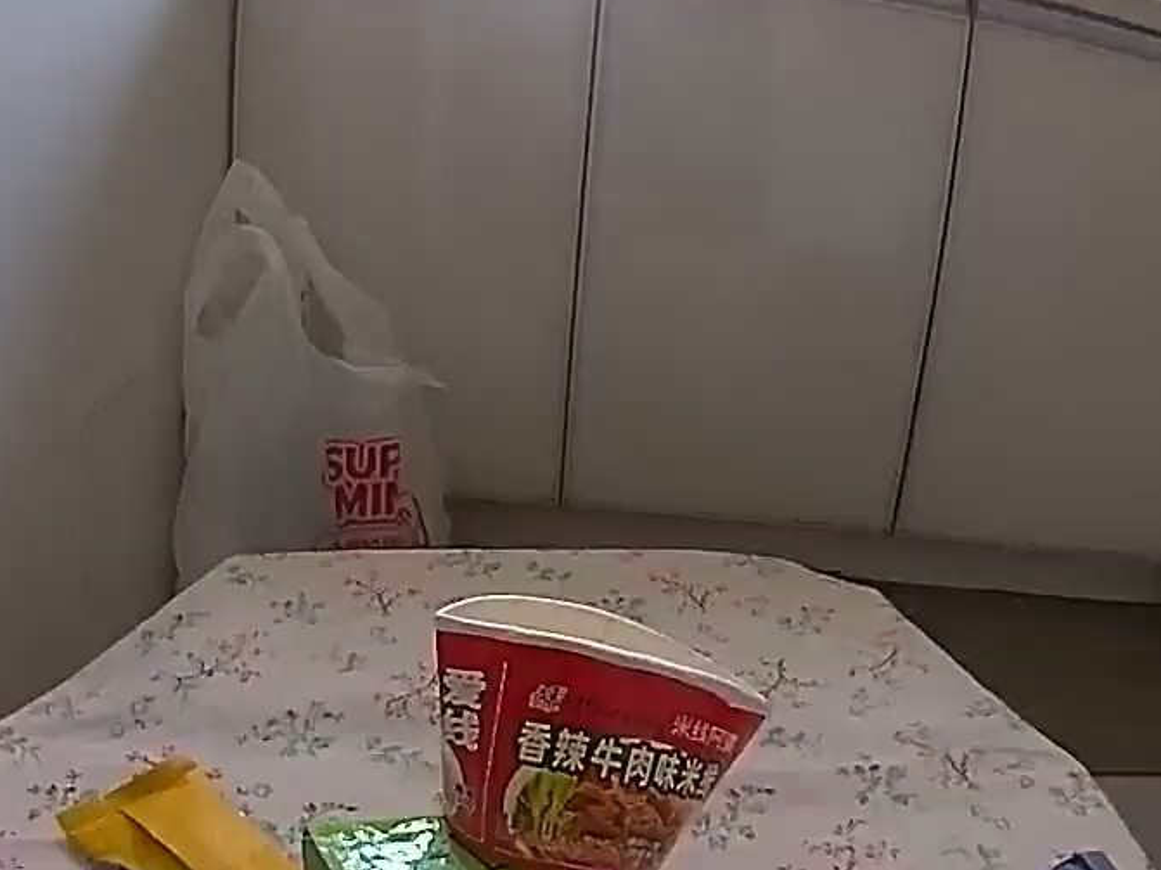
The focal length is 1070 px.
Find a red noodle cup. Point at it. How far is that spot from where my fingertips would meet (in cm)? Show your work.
Where the fingertips would meet: pixel (597, 855), depth ≈ 13.1 cm
Red noodle cup: pixel (585, 725), depth ≈ 37.3 cm
Ahead = object depth - fingertip depth = 37.3 - 13.1 = 24.2 cm
Right of the fingertips ≈ -0.5 cm
Down from the fingertips ≈ 1.7 cm
Straight-line distance = √(ahead² + right² + down²) = √(24.2² + (-0.5)² + 1.7²) = 24.3 cm
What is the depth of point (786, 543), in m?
1.278
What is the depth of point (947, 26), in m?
0.996
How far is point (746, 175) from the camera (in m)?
1.077
